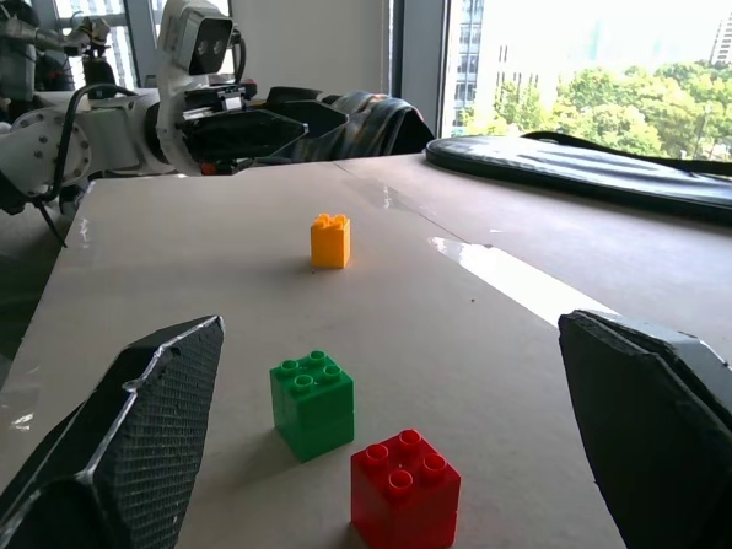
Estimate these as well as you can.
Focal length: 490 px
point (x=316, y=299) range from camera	37.6cm
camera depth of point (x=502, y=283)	39.8cm
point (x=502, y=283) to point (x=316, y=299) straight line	15.2cm
